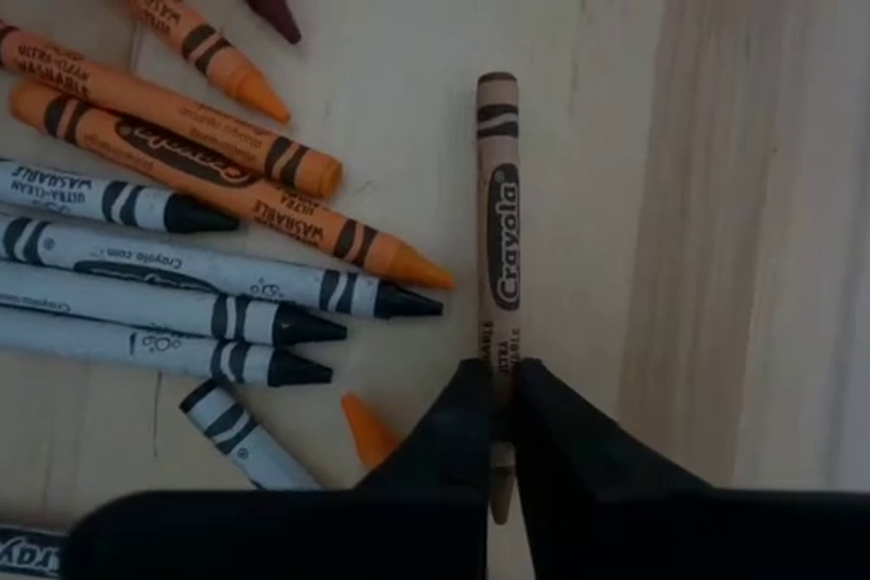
[request] Which half of the photo could be discarded by mistake without losing the grey-white crayon seen at 219,416, left or right?
[reply] Right.
[request] Which vertical edge of the picture, left or right, is furthest from the grey-white crayon seen at 219,416?
[reply] Right.
